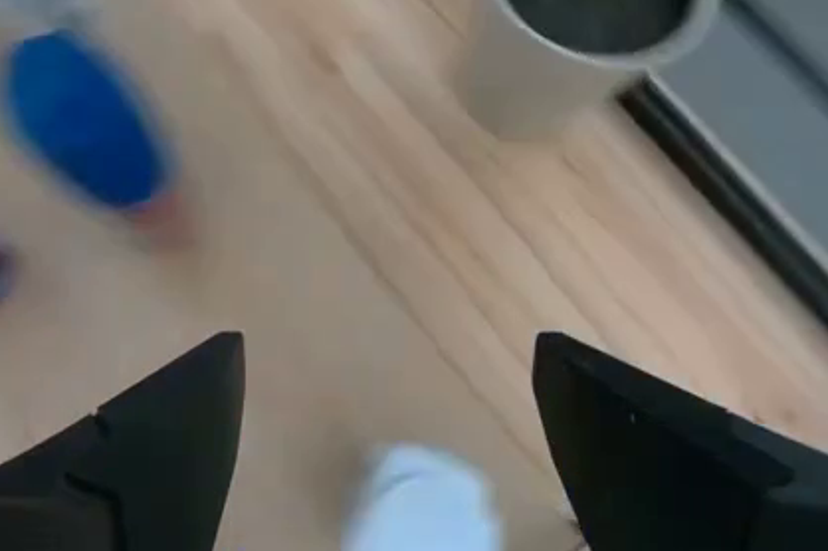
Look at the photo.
the blue bottle vertical alignment error from the gripper axis, hand camera:
up 2.2cm
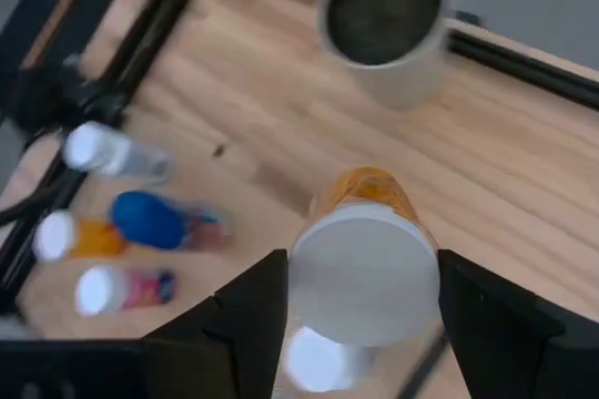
the white cap at pixel 362,276 vertical alignment error from the gripper axis, hand camera:
down 0.3cm
